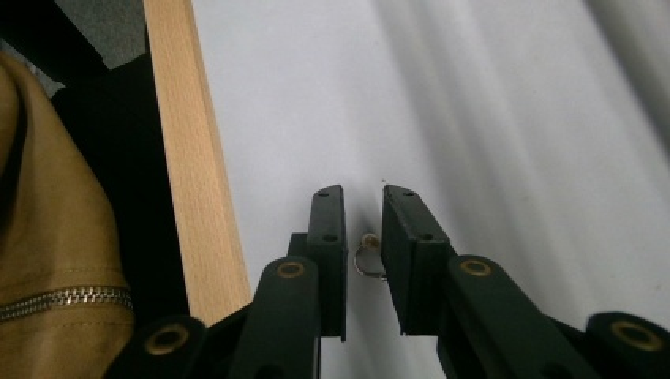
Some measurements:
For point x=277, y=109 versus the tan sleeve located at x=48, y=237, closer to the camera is point x=277, y=109.
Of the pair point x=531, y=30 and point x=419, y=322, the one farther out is point x=531, y=30.
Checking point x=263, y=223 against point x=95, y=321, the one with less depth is point x=263, y=223.
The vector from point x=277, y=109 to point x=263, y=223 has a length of 4.3 centimeters.
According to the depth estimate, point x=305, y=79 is 12.9 centimeters from the camera.
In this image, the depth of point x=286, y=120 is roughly 12.6 centimeters.
